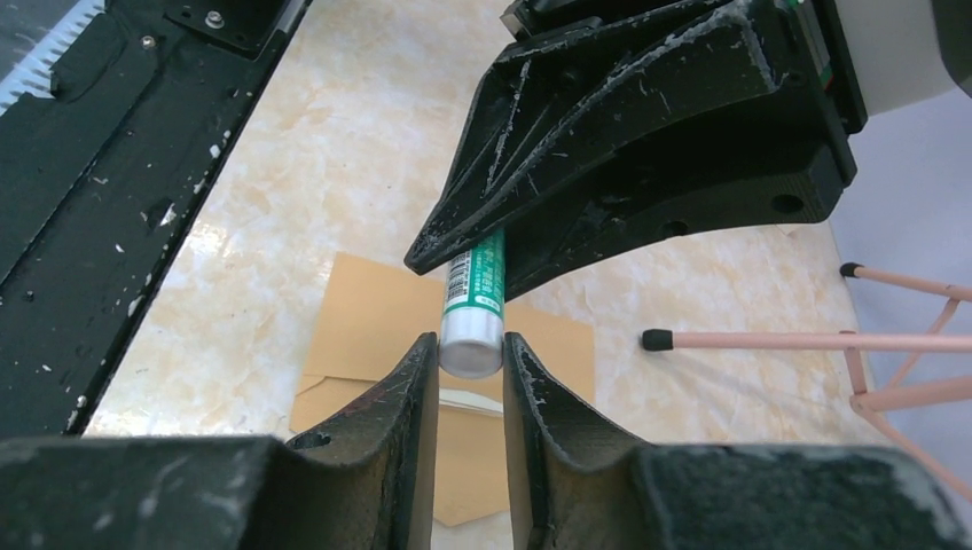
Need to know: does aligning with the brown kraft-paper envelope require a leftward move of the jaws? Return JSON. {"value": true}
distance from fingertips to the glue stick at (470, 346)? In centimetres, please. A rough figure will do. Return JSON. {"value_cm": 1}
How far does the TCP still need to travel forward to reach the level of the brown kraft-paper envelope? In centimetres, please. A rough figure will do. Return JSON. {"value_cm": 14}
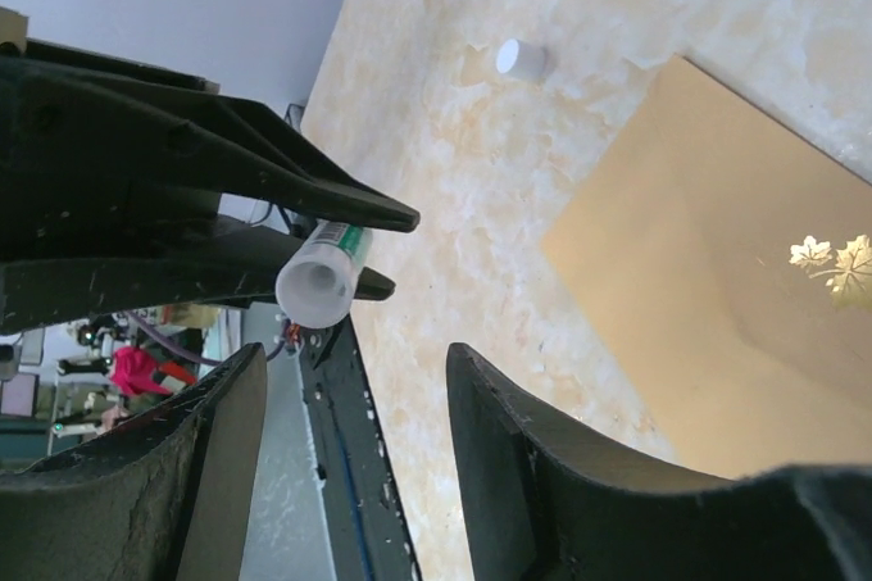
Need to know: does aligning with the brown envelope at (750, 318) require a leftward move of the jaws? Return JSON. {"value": false}
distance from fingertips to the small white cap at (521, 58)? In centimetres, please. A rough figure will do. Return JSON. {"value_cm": 23}
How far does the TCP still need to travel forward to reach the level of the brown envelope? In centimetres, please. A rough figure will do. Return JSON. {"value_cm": 3}
